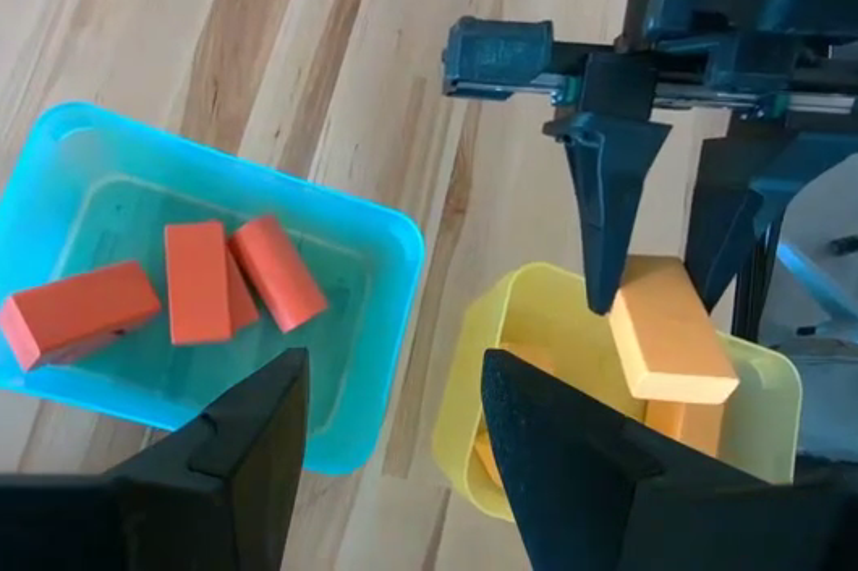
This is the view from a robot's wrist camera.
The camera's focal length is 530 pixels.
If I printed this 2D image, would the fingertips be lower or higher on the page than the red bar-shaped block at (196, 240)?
lower
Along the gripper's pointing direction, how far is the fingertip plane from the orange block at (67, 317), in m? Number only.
0.118
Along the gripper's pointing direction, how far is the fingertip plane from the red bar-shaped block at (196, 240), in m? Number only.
0.167
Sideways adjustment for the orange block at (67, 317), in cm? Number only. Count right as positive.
-14.1
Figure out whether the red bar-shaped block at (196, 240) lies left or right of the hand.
left
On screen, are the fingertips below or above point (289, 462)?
above
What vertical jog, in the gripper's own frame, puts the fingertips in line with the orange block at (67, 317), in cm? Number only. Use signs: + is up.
-3.9
